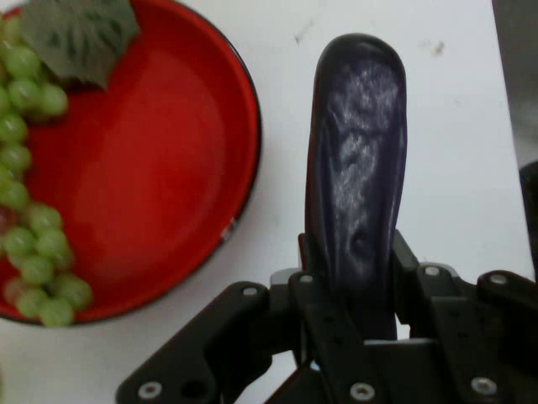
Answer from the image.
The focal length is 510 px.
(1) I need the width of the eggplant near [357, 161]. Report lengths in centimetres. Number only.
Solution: 3.3
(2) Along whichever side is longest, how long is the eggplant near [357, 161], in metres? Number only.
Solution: 0.089
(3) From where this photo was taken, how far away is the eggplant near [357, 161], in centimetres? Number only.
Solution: 17.0
